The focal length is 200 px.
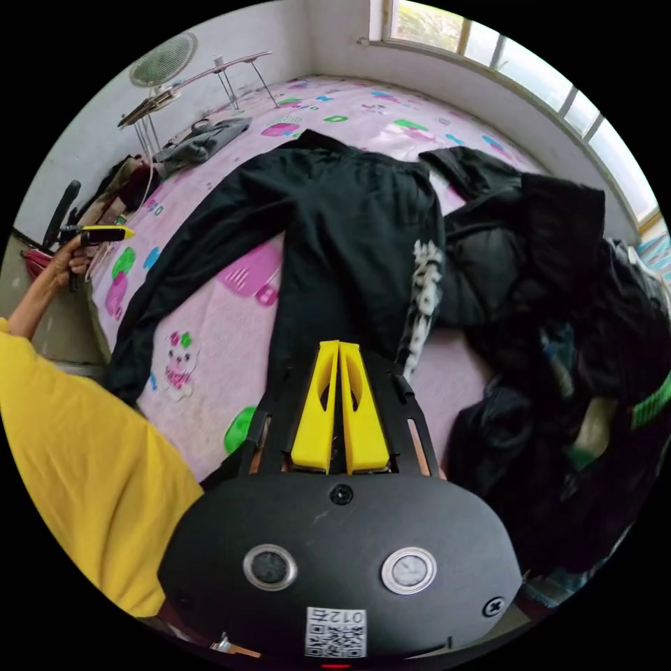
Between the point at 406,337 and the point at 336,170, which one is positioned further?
the point at 336,170

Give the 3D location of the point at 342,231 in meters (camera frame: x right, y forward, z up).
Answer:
(0.010, 0.372, 0.234)

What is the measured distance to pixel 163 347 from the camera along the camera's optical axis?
37.6cm

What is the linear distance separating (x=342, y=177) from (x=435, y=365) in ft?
1.71

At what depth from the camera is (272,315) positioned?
0.38 m

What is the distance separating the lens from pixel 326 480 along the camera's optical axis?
48 mm

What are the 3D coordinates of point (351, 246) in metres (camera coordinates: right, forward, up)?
(0.027, 0.364, 0.193)

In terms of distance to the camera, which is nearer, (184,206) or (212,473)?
(212,473)

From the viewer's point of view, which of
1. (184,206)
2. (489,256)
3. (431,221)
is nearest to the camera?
(489,256)

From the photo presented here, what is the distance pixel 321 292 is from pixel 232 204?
376mm

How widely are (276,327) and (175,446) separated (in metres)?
0.38

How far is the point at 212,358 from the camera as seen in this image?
370 mm

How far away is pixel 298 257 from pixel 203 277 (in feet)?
0.78

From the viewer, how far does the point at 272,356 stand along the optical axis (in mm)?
357

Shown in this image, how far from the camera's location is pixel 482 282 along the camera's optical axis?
0.30m

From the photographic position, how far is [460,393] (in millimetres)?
349

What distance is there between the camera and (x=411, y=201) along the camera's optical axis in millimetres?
377

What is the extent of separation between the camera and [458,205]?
1.395 ft

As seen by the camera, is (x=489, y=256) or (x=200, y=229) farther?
(x=200, y=229)

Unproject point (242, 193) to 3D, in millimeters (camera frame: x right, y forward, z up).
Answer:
(-261, 409, 408)

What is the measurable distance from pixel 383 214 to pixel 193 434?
65.1cm

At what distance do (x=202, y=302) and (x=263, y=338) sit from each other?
18.8cm

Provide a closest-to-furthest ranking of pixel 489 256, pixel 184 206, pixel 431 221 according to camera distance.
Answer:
1. pixel 489 256
2. pixel 431 221
3. pixel 184 206
